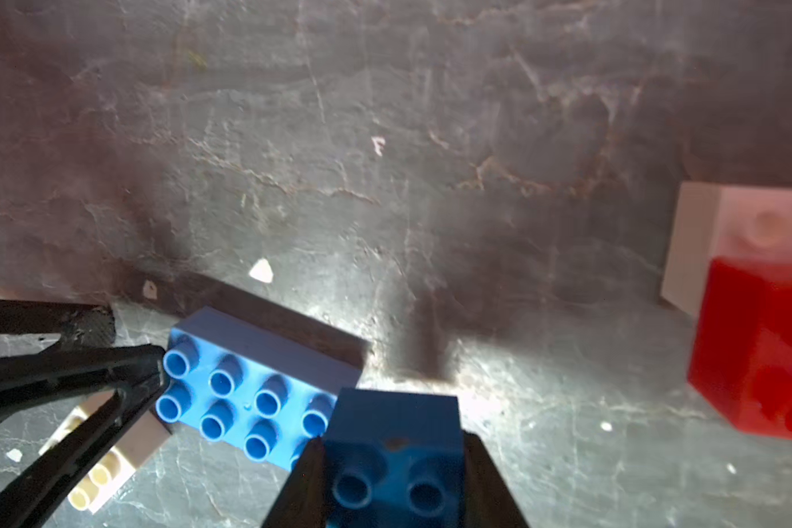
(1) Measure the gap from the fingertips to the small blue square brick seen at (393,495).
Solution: 0.009 m
